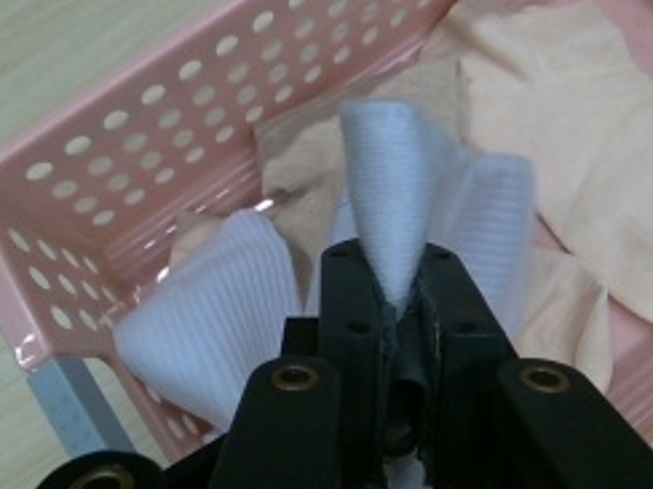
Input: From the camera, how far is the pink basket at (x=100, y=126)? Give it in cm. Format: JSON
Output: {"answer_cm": 19.4}
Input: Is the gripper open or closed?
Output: Closed, pinching some fabric
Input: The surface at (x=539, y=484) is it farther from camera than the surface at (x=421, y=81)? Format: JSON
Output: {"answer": false}
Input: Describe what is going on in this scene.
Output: A black gripper is pinching a piece of light blue ribbed fabric over a pink plastic basket. Cream and beige cloth items lie in the basket, which sits on a pale surface with a wood-like look.
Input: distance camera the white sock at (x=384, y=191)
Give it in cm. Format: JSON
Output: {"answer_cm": 11.2}
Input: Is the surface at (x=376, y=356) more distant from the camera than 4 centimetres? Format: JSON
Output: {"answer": true}
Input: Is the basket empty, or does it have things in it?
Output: The basket has several pieces of cloth in it.
